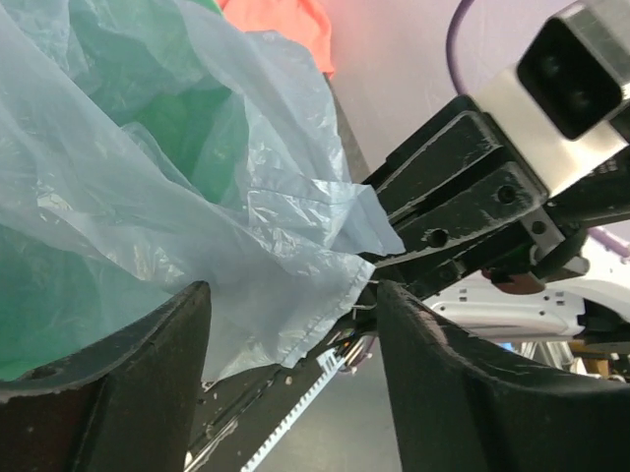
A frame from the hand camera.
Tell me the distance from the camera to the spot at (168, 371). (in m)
0.093 m

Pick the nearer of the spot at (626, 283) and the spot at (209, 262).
the spot at (209, 262)

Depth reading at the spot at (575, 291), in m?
0.388 m

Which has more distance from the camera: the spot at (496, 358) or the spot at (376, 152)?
the spot at (376, 152)

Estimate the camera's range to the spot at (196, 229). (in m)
0.133 m

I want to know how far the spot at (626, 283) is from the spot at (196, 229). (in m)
0.384 m

